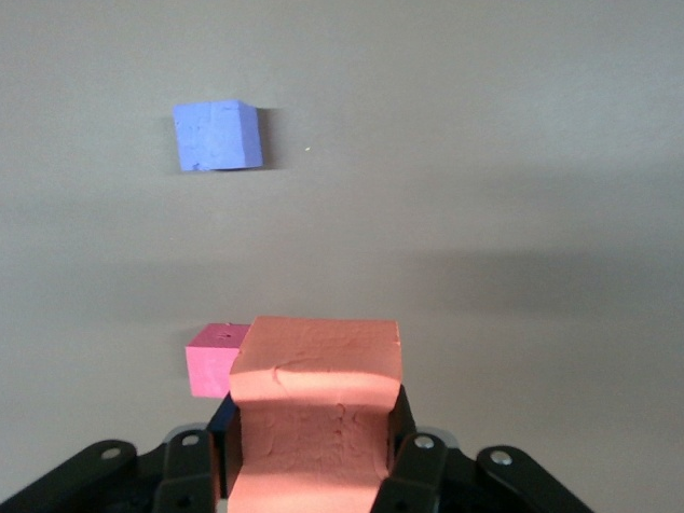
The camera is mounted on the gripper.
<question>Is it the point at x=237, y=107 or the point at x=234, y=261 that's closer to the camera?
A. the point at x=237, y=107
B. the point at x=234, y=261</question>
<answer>A</answer>
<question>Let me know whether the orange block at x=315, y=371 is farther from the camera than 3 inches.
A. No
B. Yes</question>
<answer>B</answer>
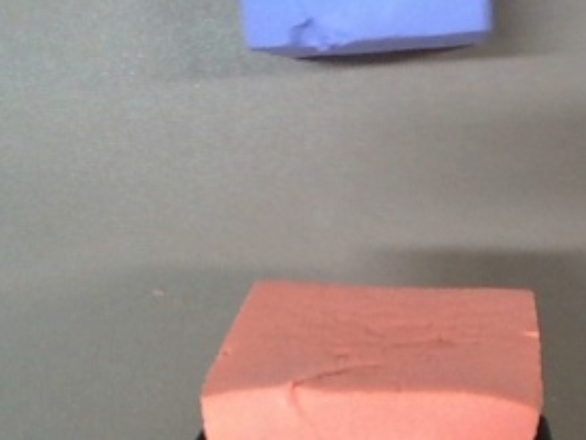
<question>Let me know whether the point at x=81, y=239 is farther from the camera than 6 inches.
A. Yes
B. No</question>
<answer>A</answer>
